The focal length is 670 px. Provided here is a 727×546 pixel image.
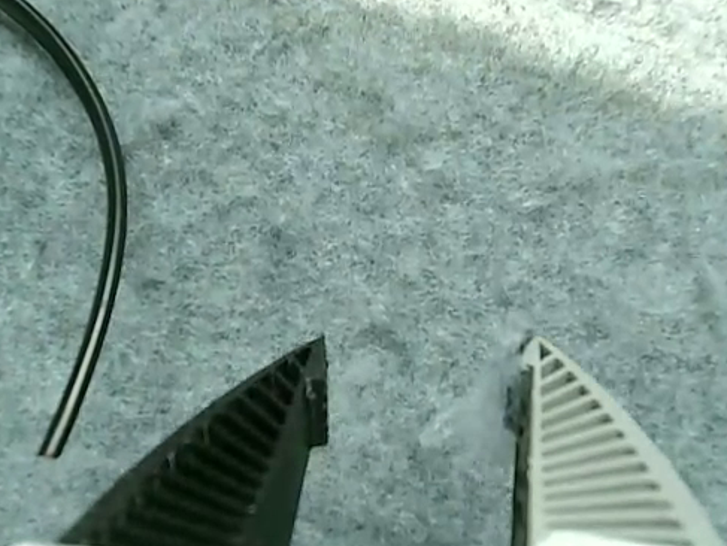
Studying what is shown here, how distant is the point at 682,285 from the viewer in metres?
0.16

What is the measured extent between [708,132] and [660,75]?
17mm

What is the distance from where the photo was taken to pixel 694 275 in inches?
6.20

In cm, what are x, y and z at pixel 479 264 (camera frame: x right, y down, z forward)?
(2.7, -0.2, 15.6)

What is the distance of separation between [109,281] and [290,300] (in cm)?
3.9

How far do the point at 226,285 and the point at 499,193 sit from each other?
67 mm

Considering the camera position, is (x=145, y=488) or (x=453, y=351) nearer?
(x=145, y=488)

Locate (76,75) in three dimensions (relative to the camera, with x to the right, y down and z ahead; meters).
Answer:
(-0.061, -0.042, 0.144)

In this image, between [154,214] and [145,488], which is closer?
[145,488]

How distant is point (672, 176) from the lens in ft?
0.51

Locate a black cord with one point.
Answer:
(114, 191)

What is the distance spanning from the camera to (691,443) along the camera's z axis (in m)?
0.16

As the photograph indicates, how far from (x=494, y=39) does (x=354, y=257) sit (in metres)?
0.06

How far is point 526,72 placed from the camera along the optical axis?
15.5cm

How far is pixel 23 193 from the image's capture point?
0.502 ft

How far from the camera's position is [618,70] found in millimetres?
155

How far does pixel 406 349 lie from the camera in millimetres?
157
